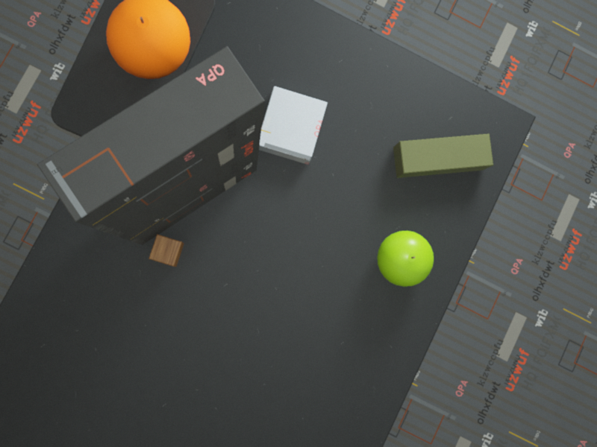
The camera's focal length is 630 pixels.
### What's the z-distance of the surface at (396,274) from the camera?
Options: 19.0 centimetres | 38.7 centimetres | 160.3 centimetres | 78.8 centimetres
78.8 centimetres

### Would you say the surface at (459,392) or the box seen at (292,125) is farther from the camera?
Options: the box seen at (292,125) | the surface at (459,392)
the surface at (459,392)

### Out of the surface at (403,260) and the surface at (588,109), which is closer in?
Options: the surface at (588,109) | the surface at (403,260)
the surface at (403,260)

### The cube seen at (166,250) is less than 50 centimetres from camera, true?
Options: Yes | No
No

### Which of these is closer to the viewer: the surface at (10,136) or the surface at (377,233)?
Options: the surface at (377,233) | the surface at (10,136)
the surface at (377,233)

